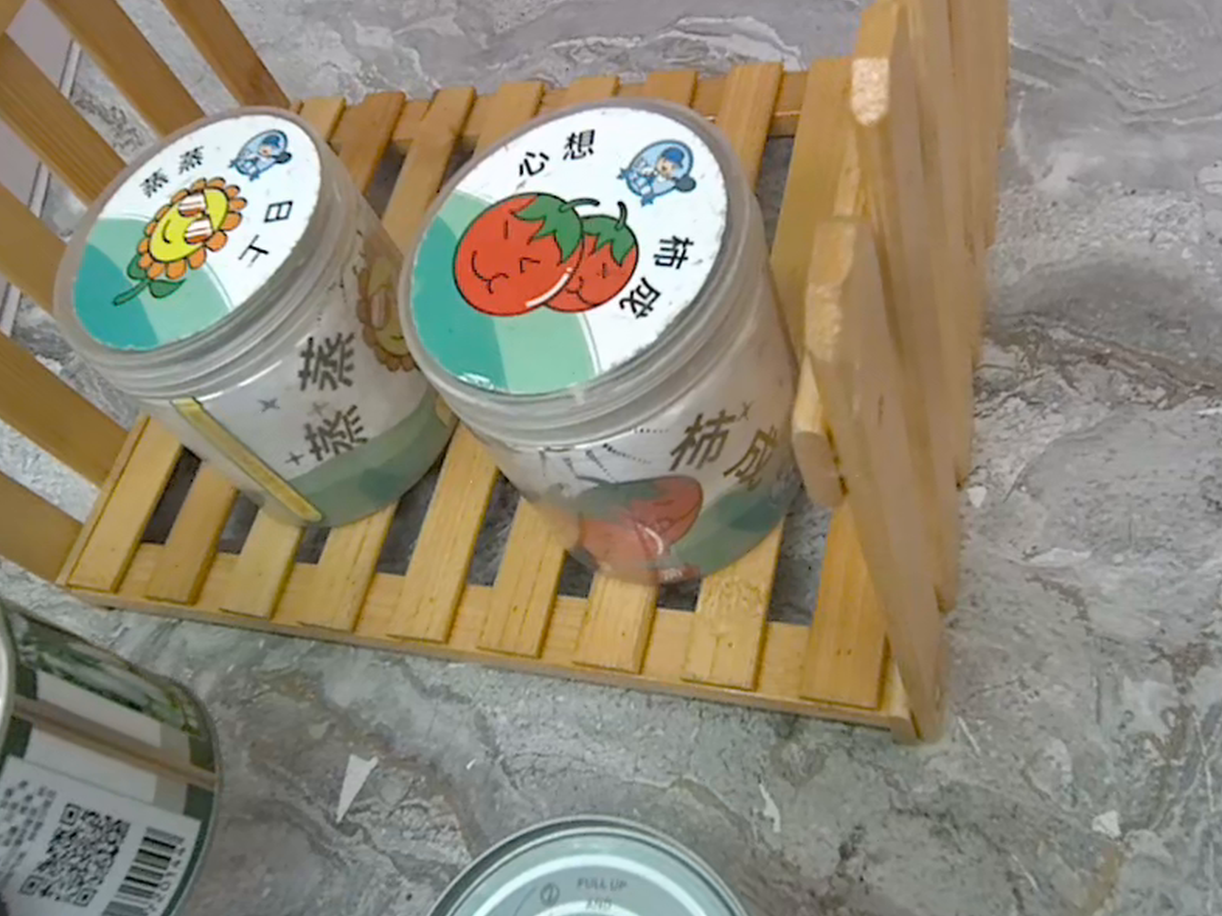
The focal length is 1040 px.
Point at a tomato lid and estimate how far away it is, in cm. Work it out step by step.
Location: (576, 238)
Opposite edges: (415, 336), (722, 161)
Apparent size = √((722 − 415)² + (336 − 161)²) = 353 px
Real size ≈ 7.7 cm
Depth = focal length × real size / apparent size = 1040 × 7.7 / 353 = 22.7 cm
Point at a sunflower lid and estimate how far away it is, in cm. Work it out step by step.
Location: (193, 232)
Opposite edges: (75, 319), (315, 137)
Apparent size = √((315 − 75)² + (319 − 137)²) = 301 px
Real size ≈ 7.7 cm
Depth = focal length × real size / apparent size = 1040 × 7.7 / 301 = 26.6 cm
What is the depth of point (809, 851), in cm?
26.5
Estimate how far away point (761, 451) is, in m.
0.255
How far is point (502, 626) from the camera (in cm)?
29.7
